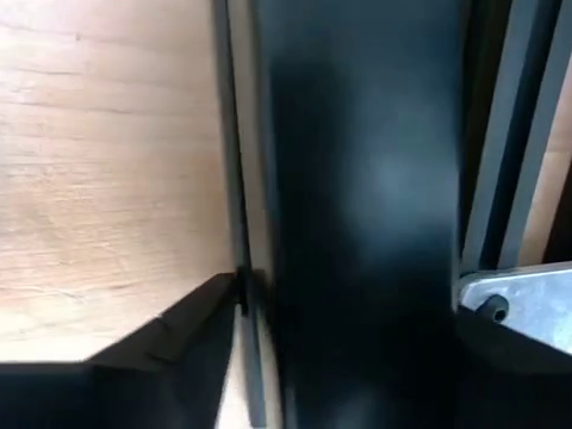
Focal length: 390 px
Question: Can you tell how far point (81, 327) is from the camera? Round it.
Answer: about 11 centimeters

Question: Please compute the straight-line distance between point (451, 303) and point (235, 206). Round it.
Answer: about 6 centimeters

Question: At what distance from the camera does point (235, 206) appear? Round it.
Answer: about 10 centimeters

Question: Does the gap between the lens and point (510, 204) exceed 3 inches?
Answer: yep

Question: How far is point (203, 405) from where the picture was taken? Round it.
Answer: about 7 centimeters

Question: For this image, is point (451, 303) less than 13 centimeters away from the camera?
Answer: yep

